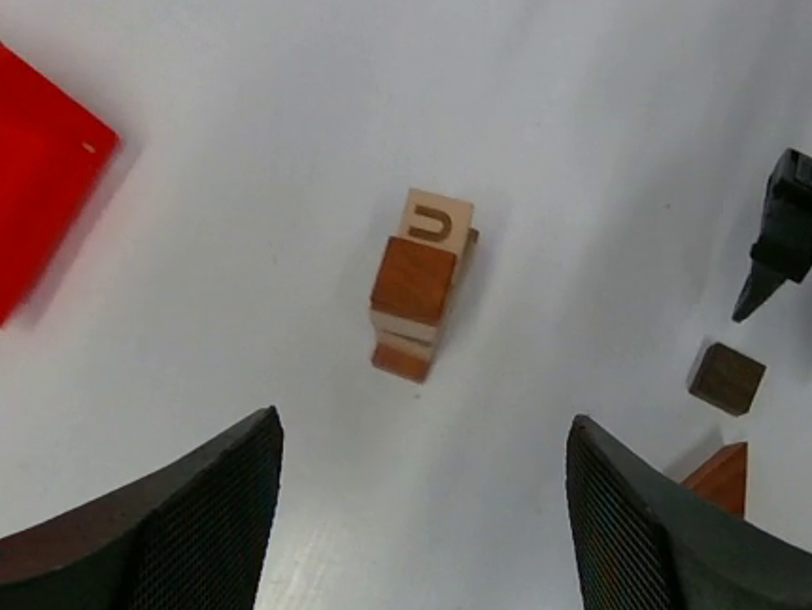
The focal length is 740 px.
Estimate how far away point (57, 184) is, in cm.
38.2
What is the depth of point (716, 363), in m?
0.398
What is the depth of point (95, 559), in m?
0.076
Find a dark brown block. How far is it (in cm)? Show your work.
Location: (726, 380)
Endpoints: (700, 367), (756, 393)
Apparent size = √((756 − 700)² + (393 − 367)²) = 62 px
Actual size ≈ 3.3 cm
Depth = focal length × actual size / apparent size = 740 × 3.3 / 62 = 39.4 cm
